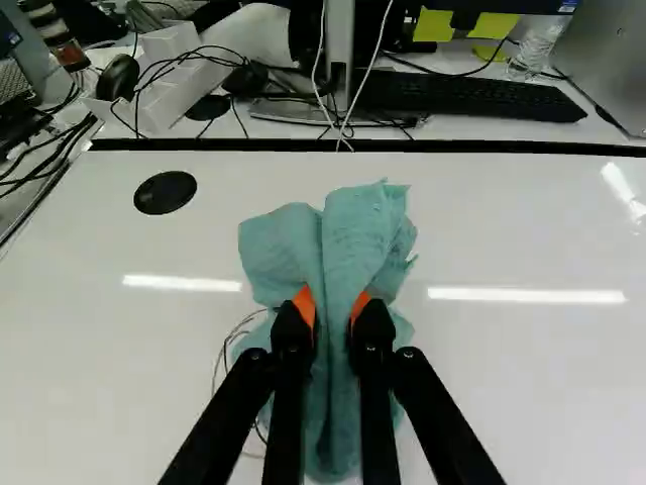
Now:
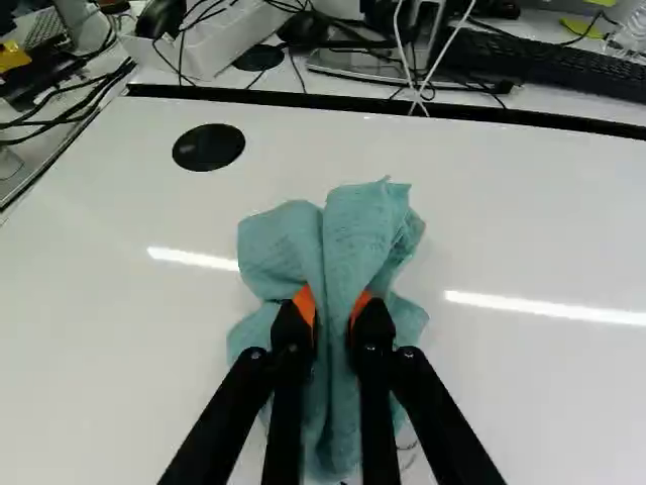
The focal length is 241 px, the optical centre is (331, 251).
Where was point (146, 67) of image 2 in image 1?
[108, 123]
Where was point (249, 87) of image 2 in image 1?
[199, 136]
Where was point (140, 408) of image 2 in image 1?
[117, 408]
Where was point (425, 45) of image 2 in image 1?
[343, 91]
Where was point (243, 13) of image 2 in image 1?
[191, 71]
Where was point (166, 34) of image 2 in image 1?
[122, 99]
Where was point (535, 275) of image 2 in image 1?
[424, 275]
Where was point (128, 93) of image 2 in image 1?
[92, 148]
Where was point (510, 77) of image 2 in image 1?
[416, 111]
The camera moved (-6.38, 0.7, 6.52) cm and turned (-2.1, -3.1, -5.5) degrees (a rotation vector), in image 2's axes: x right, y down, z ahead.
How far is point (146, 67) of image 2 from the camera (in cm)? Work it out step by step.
In image 1: (108, 123)
Lens distortion: small
Corrected for the turn = (108, 123) rotated by (2.1, 3.1, 5.5) degrees = (140, 98)
Disparity in y = 98 − 67 = 31 px
Pixels from centre = 98 − 251 = -153 px
Depth = (focal length × move down − pixels from centre × move ahead) ÷ disparity = (241 × 0.7 − (-153) × 6.52) ÷ 31 = (168.7 − (-997.56)) ÷ 31 = 1166.26 ÷ 31 = 37.6 cm
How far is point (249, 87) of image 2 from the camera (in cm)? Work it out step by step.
In image 1: (199, 136)
Lens distortion: small
Corrected for the turn = (199, 136) rotated by (2.1, 3.1, 5.5) degrees = (225, 117)
Disparity in y = 117 − 87 = 30 px
Pixels from centre = 117 − 251 = -134 px
Depth = (focal length × move down − pixels from centre × move ahead) ÷ disparity = (241 × 0.7 − (-134) × 6.52) ÷ 30 = (168.7 − (-873.68)) ÷ 30 = 1042.38 ÷ 30 = 34.7 cm
